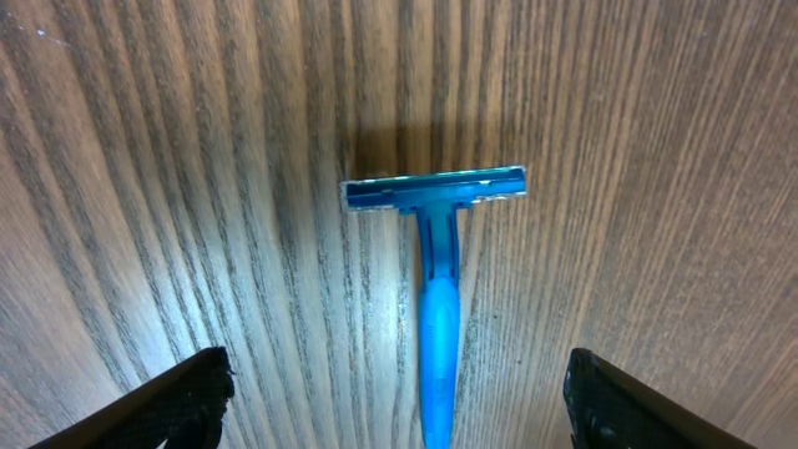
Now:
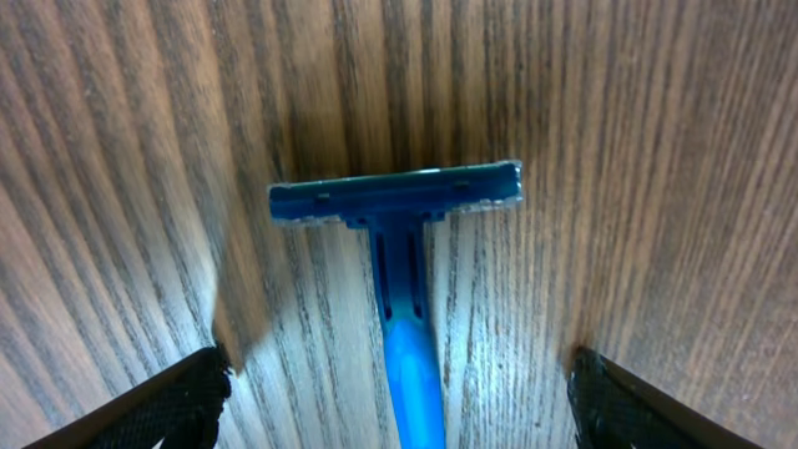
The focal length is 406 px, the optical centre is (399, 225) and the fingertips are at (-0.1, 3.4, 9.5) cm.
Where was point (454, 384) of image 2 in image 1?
[460, 332]
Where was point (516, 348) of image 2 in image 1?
[508, 303]
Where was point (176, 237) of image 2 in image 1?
[252, 222]
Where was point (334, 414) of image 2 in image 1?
[363, 362]
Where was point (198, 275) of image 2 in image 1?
[266, 251]
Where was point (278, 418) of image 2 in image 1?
[315, 366]
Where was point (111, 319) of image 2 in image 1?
[185, 289]
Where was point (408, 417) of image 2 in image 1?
[434, 354]
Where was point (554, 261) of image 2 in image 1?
[539, 236]
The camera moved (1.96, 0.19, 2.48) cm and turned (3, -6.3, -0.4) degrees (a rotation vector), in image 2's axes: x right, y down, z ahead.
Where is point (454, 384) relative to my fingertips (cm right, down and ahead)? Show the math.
In image 1: (460, 332)
Lens distortion: small
With the camera's turn undone = (460, 332) rotated by (-3, 6.3, 0.4) degrees = (507, 358)
Parallax in x = 507 − 454 = 53 px
Pixels from centre = 507 − 399 = 108 px
Depth = (focal length × move right − pixels from centre × move ahead) ÷ parallax = (406 × 1.96 − 108 × 2.48) ÷ 53 = (795.76 − 267.84) ÷ 53 = 527.92 ÷ 53 = 10.0 cm
Right of the camera = (x − centre x) × depth ÷ focal length = (454 − 399) × 10.0 ÷ 406 = 1.4 cm
Down from the camera = (y − centre y) × depth ÷ focal length = (384 − 225) × 10.0 ÷ 406 = 3.9 cm
From the fingertips = (right, down, depth) − fingertips = (1.4, 3.9, 10.0) − (-0.1, 3.4, 9.5) = (1.5, 0.5, 0.5) cm
Between the fingers? yes
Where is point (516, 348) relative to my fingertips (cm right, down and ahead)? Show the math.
In image 1: (508, 303)
Lens distortion: small
With the camera's turn undone = (508, 303) rotated by (-3, 6.3, 0.4) degrees = (559, 330)
Parallax in x = 559 − 516 = 43 px
Pixels from centre = 559 − 399 = 160 px
Depth = (focal length × move right − pixels from centre × move ahead) ÷ parallax = (406 × 1.96 − 160 × 2.48) ÷ 43 = (795.76 − 396.8) ÷ 43 = 398.96 ÷ 43 = 9.3 cm
Right of the camera = (x − centre x) × depth ÷ focal length = (516 − 399) × 9.3 ÷ 406 = 2.7 cm
Down from the camera = (y − centre y) × depth ÷ focal length = (348 − 225) × 9.3 ÷ 406 = 2.8 cm
From the fingertips = (right, down, depth) − fingertips = (2.7, 2.8, 9.3) − (-0.1, 3.4, 9.5) = (2.8, -0.6, -0.2) cm
Between the fingers? maybe
